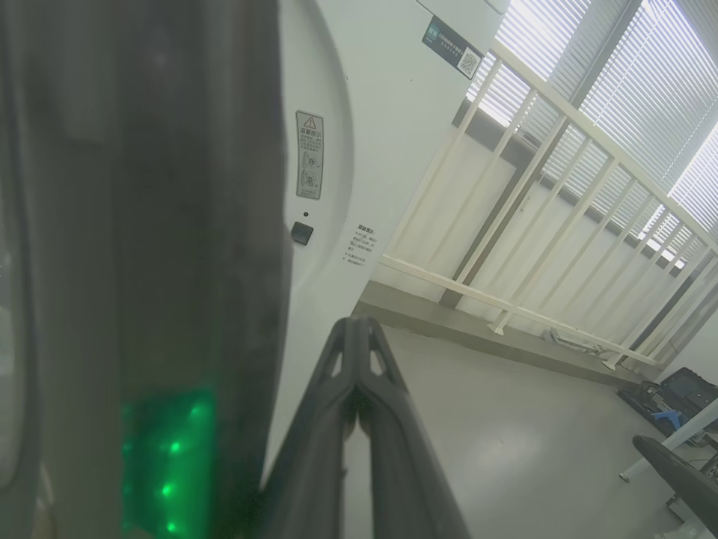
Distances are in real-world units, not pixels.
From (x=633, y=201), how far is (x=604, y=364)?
3.458 ft

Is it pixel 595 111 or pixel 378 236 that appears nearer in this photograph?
pixel 378 236

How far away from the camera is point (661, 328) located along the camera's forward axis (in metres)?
2.344

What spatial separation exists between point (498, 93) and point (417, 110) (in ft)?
3.988

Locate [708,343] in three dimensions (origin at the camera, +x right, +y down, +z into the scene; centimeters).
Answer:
(244.1, 51.4, 239.0)

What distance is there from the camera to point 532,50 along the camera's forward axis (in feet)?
4.485

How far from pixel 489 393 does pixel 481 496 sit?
22.16 inches

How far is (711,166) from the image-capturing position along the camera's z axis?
2.022 meters

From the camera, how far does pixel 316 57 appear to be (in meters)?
0.337

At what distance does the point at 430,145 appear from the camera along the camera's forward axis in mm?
395

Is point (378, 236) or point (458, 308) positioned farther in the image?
point (458, 308)

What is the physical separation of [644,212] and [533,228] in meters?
0.734

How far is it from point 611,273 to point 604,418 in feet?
2.604

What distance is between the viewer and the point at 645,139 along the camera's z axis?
5.820 ft

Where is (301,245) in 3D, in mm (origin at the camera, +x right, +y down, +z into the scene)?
(-64, -26, 412)

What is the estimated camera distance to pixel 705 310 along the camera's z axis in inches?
95.49

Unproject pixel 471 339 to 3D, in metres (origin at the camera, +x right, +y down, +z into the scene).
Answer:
(0.526, 0.329, 1.677)

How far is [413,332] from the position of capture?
5.089 feet

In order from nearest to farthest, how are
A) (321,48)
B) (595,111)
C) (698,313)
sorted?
(321,48) < (595,111) < (698,313)

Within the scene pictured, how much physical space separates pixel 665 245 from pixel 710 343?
3.276 ft

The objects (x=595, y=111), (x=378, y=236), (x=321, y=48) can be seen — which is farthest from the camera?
(x=595, y=111)

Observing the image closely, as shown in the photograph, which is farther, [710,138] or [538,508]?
[710,138]

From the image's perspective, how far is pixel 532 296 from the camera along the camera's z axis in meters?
1.853
